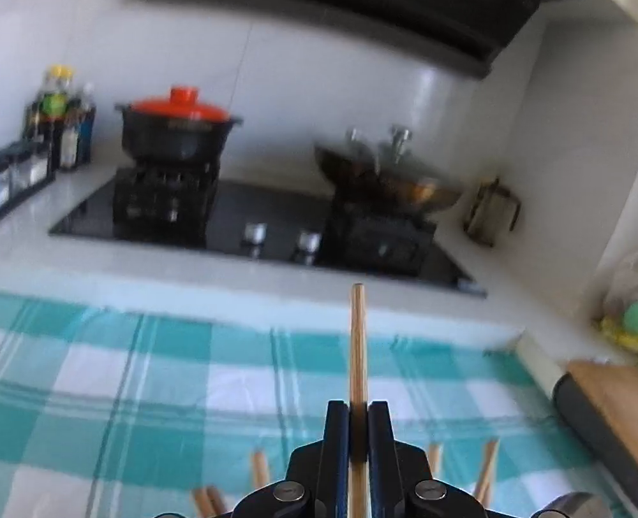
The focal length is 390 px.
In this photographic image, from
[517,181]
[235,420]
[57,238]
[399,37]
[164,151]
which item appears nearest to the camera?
[235,420]

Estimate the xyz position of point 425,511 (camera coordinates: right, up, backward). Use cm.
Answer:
(2.0, -4.9, -6.4)

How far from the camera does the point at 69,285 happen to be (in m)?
0.439

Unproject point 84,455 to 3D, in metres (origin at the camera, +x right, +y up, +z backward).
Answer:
(-0.214, -0.163, -0.272)

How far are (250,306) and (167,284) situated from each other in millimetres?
111

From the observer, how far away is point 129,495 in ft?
0.830

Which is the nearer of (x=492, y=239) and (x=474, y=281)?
(x=474, y=281)

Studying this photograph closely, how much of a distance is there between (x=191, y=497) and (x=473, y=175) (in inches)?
42.45

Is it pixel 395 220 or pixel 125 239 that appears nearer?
pixel 125 239

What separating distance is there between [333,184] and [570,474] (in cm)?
62.0

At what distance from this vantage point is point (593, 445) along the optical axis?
387 mm

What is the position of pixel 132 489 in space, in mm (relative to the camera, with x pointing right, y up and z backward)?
(-161, -183, -259)

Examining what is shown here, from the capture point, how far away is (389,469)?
78 millimetres

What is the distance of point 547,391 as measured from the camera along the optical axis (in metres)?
0.506

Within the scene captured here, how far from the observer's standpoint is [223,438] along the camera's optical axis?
13.31 inches

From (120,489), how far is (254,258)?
1.234ft

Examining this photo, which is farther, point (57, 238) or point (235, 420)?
point (57, 238)

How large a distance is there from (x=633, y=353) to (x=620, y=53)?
27.59 inches

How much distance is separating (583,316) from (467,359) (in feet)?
1.288

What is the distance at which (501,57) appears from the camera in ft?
3.088

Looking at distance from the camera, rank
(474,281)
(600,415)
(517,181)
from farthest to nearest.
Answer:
(517,181)
(474,281)
(600,415)

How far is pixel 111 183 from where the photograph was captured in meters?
0.738

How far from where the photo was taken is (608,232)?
66.4 cm
